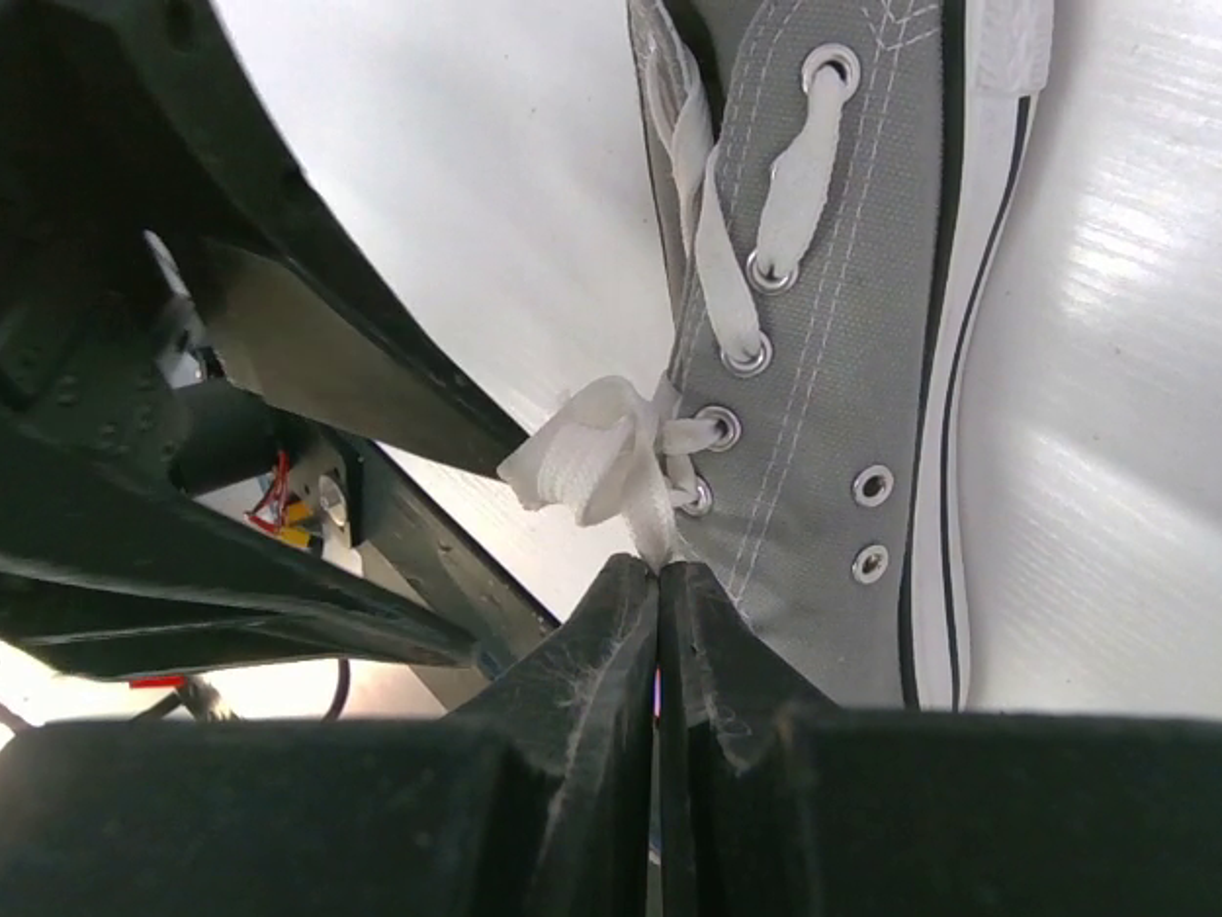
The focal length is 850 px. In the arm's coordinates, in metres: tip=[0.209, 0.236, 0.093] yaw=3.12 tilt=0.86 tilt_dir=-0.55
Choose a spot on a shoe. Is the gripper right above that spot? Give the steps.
Shoe: pixel (769, 468)
Going straight down, the gripper lands at: (743, 522)
Offset right in the picture ~ 0.002 m
Offset up in the picture ~ 0.010 m
Picture right, in the arm's axes = (cos(yaw), sin(yaw)) = (cos(3.12), sin(3.12)) = (-1.000, 0.022)
Picture up, in the arm's axes = (-sin(yaw), cos(yaw)) = (-0.022, -1.000)
Move = offset right * picture right + offset up * picture up = 0.002 * (-1.000, 0.022) + 0.010 * (-0.022, -1.000) = (-0.002, -0.010) m
New position = tip + move = (0.209, 0.236) + (-0.002, -0.010) = (0.207, 0.226) m
Length of the move = sqrt((-0.002)**2 + (-0.010)**2) = 0.010 m
Lined up (within 0.02 m)? 0.010 < 0.02, so yes
